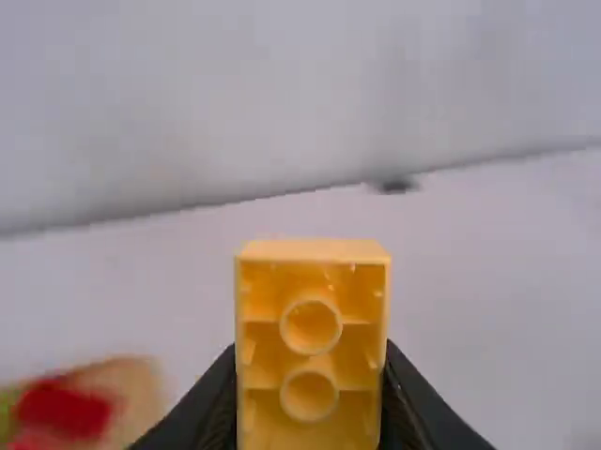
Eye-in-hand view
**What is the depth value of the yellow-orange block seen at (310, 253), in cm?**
7.7 centimetres

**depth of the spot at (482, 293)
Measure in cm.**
43.1 centimetres

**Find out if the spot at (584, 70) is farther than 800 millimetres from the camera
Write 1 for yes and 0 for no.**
0

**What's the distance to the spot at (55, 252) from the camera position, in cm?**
38.5 centimetres

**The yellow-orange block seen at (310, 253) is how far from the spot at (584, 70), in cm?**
69.8 centimetres

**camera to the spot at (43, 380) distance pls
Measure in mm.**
286 millimetres

